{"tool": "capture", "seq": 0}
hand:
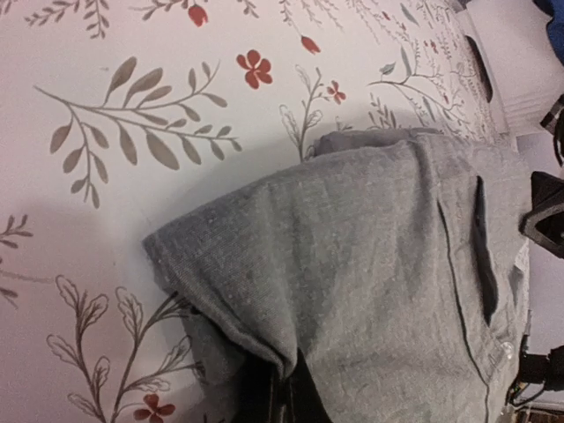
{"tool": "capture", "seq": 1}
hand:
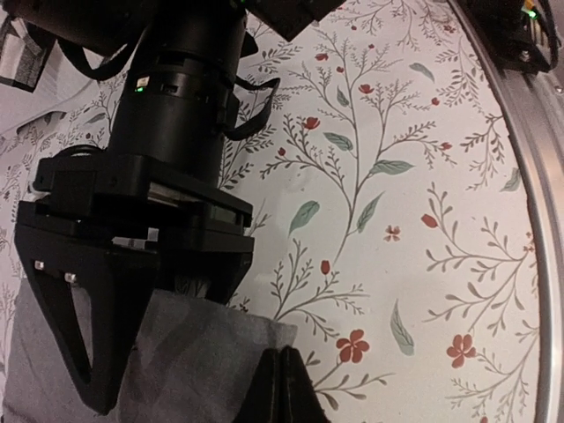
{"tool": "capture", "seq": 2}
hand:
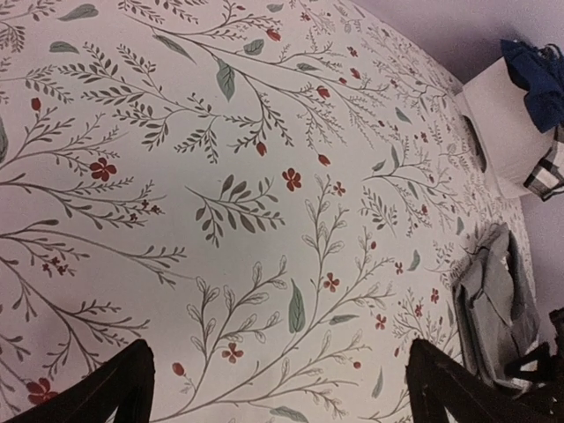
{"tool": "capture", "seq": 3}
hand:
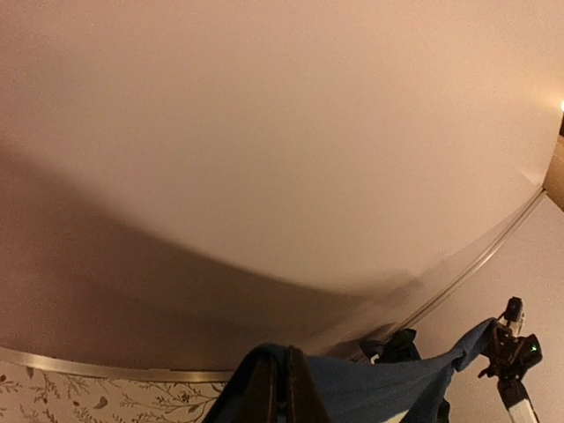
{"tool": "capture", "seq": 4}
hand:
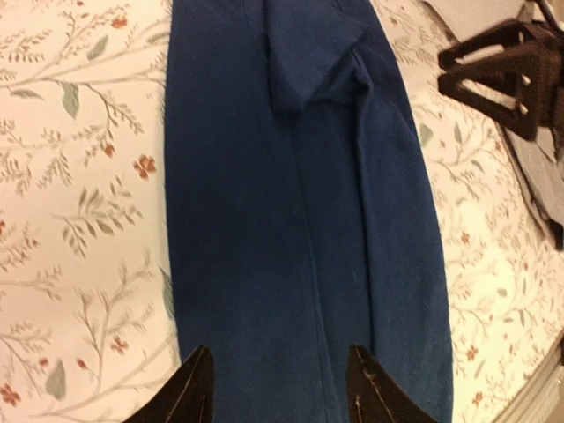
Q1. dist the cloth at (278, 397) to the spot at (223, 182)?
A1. About 15.7 centimetres, straight-line.

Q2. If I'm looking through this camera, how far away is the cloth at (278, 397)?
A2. Roughly 18.4 centimetres from the viewpoint.

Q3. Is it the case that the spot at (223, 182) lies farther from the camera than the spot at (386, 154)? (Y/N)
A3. N

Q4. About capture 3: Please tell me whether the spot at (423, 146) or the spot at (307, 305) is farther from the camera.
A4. The more distant is the spot at (307, 305).

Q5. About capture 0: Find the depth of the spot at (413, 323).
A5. Its depth is about 12.6 centimetres.

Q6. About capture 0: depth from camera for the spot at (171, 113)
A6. Roughly 8.7 centimetres.

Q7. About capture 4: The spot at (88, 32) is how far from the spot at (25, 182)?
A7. About 14.6 centimetres apart.

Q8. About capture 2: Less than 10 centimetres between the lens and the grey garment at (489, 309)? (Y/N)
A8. N

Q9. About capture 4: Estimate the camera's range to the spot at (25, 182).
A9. I'd estimate 16.6 centimetres.

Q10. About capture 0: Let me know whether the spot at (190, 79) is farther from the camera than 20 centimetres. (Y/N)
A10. N

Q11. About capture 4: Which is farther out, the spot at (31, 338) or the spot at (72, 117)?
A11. The spot at (72, 117) is deeper.

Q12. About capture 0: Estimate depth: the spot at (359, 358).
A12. The camera is 10.7 centimetres from the spot at (359, 358).

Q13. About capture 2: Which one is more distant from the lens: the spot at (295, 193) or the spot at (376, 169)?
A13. The spot at (376, 169) is the farther one.

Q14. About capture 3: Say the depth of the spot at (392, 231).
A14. I'd estimate 44.2 centimetres.

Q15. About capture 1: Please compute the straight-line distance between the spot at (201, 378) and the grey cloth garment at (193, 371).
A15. Approximately 0.5 centimetres.

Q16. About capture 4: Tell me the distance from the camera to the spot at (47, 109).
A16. The depth is 18.0 centimetres.

